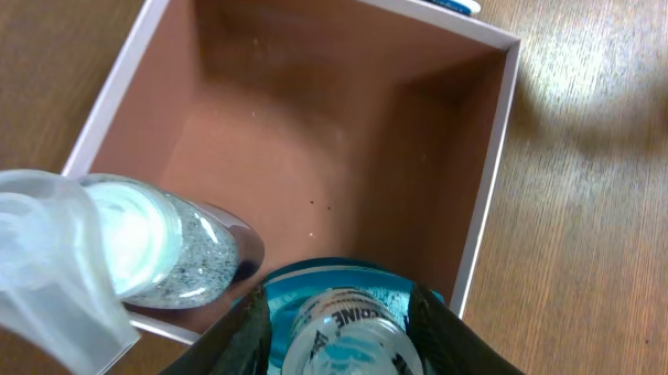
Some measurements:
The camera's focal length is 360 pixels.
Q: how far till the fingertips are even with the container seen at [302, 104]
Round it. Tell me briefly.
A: 8 inches forward.
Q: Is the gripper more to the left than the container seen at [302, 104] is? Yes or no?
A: no
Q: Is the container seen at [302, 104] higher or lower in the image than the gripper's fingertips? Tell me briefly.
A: The container seen at [302, 104] is higher in the image.
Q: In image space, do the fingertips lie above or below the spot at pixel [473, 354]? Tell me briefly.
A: In the photo, the fingertips are above the spot at pixel [473, 354].
